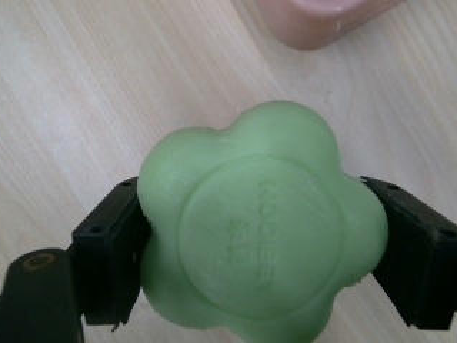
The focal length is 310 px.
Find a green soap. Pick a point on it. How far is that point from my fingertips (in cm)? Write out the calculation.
Where the fingertips would meet: pixel (248, 189), depth ≈ 11.2 cm
Green soap: pixel (269, 237), depth ≈ 6.6 cm
Forward = object depth − fingertip depth = 6.6 − 11.2 = -4.6 cm
Right of the fingertips ≈ 0.1 cm
Down from the fingertips ≈ 0.8 cm
Distance = √(forward² + right² + down²) = √((-4.6)² + 0.1² + 0.8²) = 4.7 cm
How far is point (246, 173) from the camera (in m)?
0.07
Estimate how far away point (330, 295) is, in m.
0.07
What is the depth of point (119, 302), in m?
0.07
